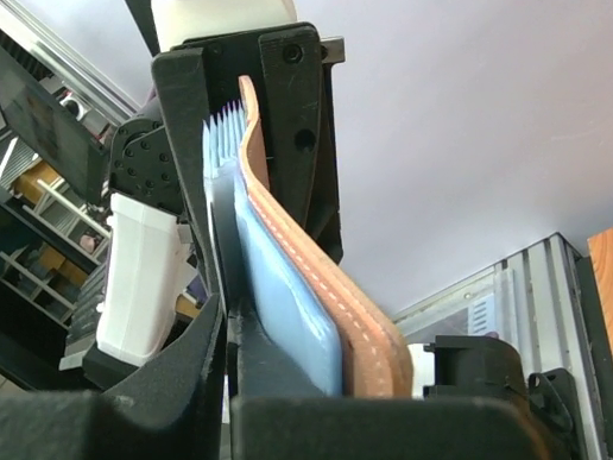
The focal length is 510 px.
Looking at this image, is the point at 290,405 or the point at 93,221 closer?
the point at 290,405

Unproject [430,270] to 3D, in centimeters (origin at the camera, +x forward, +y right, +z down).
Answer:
(75.4, 17.5, 5.8)

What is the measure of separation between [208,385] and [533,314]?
59.8 cm

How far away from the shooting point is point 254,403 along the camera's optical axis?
0.03m

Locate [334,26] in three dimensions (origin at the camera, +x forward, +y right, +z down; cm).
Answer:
(57.9, 3.0, -22.6)

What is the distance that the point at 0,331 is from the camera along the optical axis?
3703mm

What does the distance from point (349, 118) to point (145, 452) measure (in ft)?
2.04

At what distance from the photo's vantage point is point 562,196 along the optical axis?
63.8 centimetres

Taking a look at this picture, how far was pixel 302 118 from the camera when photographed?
0.19m

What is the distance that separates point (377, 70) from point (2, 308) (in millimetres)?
4401

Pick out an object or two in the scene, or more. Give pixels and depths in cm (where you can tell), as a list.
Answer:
- pale blue credit card (288,303)
- thin slit (229,351): 10.1 cm
- leather (347,315): 8.3 cm

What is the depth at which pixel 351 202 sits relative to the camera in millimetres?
716

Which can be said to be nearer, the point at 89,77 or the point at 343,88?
the point at 343,88

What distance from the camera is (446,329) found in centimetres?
70.4

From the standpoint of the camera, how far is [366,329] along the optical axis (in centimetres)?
8.0

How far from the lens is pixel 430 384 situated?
1.358ft

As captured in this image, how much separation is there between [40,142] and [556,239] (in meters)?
0.72

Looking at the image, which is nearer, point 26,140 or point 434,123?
point 434,123
